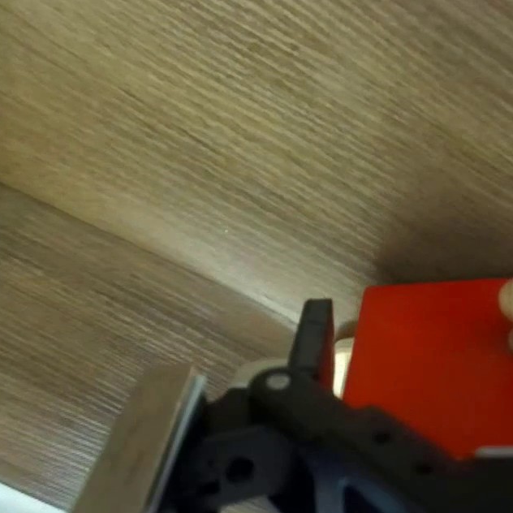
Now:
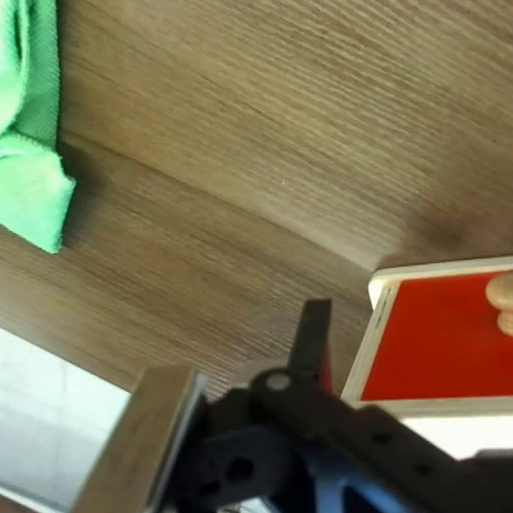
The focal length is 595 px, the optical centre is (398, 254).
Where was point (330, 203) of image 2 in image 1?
[286, 258]
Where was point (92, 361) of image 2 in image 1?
out of view
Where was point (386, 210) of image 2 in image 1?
[357, 269]
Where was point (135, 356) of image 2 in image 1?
[12, 439]
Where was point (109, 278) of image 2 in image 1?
out of view
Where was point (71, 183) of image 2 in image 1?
out of view
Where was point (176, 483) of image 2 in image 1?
on the gripper
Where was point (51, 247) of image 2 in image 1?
out of view
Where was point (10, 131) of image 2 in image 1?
out of view
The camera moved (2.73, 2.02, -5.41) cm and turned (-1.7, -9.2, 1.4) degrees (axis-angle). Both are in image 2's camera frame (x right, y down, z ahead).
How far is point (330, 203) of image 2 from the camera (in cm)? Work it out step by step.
Match in image 1: (286, 258)
Lens distortion: small
With the camera's turn undone = (286, 258) rotated by (1.7, 9.2, -1.4) degrees = (383, 242)
Shift in x = 383 - 330 = 53 px
Pixels from centre = 383 - 398 = -15 px
Depth = (focal length · move right - pixels from centre · move ahead) / shift = (595 · 2.73 - (-15) · (-5.41)) / 53 = (1624.35 - 81.15) / 53 = 1543.2 / 53 = 29.1 cm
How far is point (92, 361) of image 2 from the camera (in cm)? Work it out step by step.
Match in image 1: out of view, so can't triangulate
Estimated depth ≈ 37.3 cm
